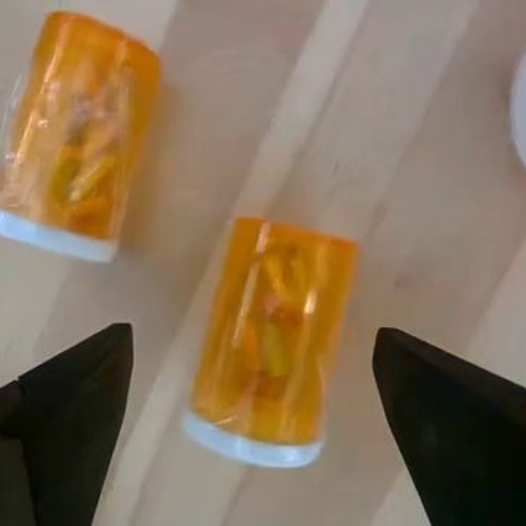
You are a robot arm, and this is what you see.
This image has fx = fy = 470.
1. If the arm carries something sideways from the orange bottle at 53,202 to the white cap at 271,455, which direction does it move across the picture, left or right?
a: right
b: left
a
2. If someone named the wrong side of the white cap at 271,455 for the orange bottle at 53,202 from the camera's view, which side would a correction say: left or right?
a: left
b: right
a
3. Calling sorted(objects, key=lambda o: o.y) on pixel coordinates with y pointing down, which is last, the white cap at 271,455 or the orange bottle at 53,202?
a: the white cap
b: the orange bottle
a
